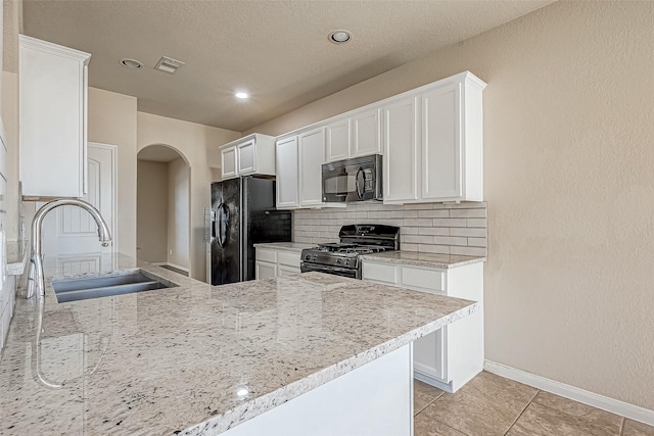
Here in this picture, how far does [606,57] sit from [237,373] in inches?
110

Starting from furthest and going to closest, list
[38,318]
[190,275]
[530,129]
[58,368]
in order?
[190,275]
[530,129]
[38,318]
[58,368]

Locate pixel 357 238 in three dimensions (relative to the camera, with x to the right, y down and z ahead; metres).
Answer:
(0.32, 0.22, 3.65)

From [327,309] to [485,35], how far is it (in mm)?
2727

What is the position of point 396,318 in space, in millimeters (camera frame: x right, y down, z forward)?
(201, 288, 993)

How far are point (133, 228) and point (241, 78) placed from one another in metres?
2.28

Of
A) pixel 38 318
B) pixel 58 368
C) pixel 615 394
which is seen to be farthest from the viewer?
pixel 615 394

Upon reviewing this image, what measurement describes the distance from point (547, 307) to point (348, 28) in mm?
2549

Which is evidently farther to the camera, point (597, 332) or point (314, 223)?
point (314, 223)

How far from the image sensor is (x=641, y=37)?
2.07 m

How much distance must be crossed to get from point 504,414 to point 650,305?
106cm

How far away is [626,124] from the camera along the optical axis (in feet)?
6.91

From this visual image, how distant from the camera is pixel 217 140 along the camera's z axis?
554 centimetres

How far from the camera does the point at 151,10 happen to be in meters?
2.49

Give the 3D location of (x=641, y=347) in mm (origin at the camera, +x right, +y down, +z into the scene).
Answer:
(1860, 768, 2045)

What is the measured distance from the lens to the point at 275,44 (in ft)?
9.72

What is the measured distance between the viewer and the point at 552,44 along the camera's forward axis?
2416 mm

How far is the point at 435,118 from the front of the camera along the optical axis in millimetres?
2686

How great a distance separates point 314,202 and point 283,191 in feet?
1.99

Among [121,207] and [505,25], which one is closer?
[505,25]

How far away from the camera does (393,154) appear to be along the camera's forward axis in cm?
299

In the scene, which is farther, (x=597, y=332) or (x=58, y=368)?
(x=597, y=332)

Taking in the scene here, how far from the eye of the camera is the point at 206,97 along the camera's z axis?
4.20 metres
